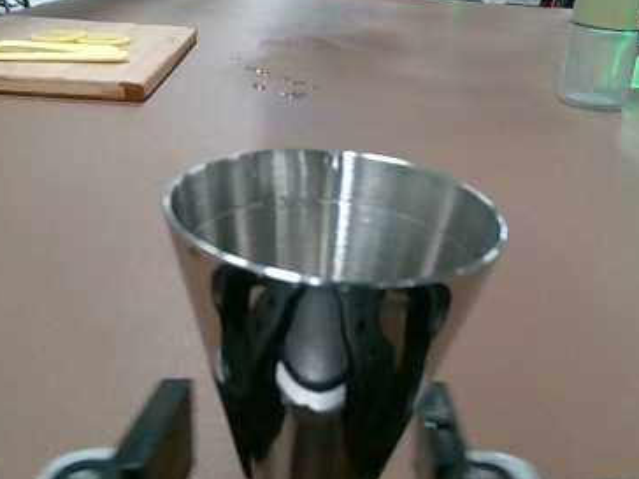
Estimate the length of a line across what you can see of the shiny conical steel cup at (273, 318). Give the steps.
Physical span ≈ 3.6 cm
Endpoints: (181, 269), (419, 395)
Span in pixels = sqrt((419 - 181)^2 + (395 - 269)^2) = 269 px
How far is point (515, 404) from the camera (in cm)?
23.9
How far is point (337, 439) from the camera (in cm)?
8.9
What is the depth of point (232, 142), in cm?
49.2
